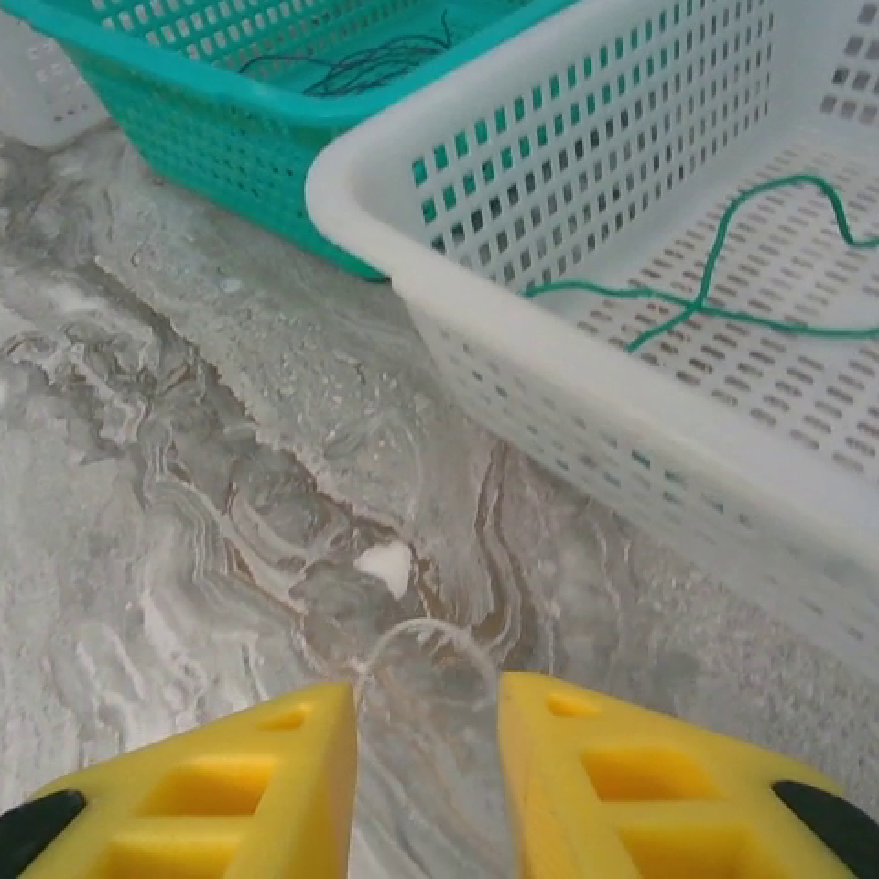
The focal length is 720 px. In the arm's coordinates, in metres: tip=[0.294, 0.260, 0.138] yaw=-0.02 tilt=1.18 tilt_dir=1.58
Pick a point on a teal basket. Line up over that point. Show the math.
Teal basket: at (226, 123)
Where the gripper would land: below the picture
Gap right in the picture ≈ -0.079 m
Gap up in the picture ≈ 0.261 m
Picture right, in the arm's axes = (cos(yaw), sin(yaw)) = (cos(-0.02), sin(-0.02)) = (1.000, -0.020)
Picture up, in the arm's axes = (-sin(yaw), cos(yaw)) = (0.020, 1.000)
Move = gap right * picture right + gap up * picture up = -0.079 * (1.000, -0.020) + 0.261 * (0.020, 1.000) = (-0.074, 0.263) m
Target = tip + move = (0.294, 0.260) + (-0.074, 0.263) = (0.220, 0.523) m
Length of the move = sqrt((-0.074)^2 + 0.263^2) = 0.273 m
Lined up to begin with (within 0.02 m)? 0.273 >= 0.02, so no
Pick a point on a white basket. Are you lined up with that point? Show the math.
White basket: at (588, 151)
Where the gripper would land: below the picture
Gap right in the picture ≈ 0.069 m
Gap up in the picture ≈ 0.245 m
Picture right, in the arm's axes = (cos(yaw), sin(yaw)) = (cos(-0.02), sin(-0.02)) = (1.000, -0.020)
Picture up, in the arm's axes = (-sin(yaw), cos(yaw)) = (0.020, 1.000)
Move = gap right * picture right + gap up * picture up = 0.069 * (1.000, -0.020) + 0.245 * (0.020, 1.000) = (0.074, 0.244) m
Target = tip + move = (0.294, 0.260) + (0.074, 0.244) = (0.368, 0.504) m
Length of the move = sqrt(0.074^2 + 0.244^2) = 0.255 m
Lined up (within 0.02 m)? 0.255 >= 0.02, so no
